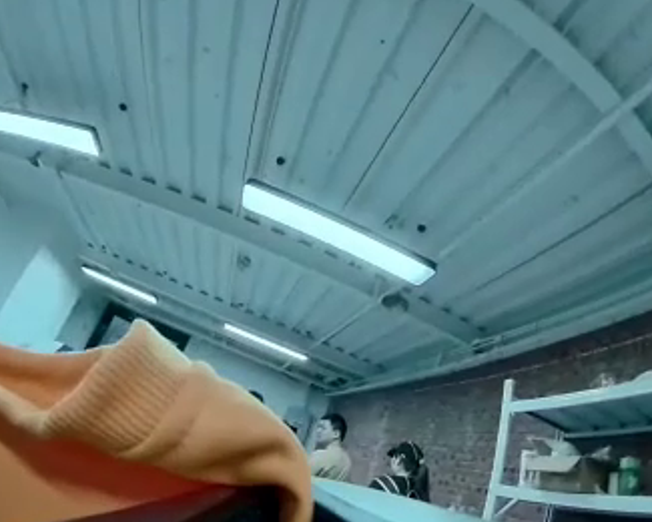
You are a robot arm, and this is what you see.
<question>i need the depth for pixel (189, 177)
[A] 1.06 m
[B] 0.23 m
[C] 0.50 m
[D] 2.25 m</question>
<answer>D</answer>
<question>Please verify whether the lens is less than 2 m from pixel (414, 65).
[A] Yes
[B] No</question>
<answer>A</answer>
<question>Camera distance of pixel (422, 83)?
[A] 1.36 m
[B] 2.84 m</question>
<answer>A</answer>
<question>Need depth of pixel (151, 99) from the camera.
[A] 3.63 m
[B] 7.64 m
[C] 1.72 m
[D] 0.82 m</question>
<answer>C</answer>
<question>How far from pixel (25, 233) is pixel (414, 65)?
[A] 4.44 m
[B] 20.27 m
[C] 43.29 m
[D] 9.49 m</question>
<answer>A</answer>
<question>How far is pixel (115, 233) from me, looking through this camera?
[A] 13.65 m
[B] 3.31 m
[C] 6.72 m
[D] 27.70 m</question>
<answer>B</answer>
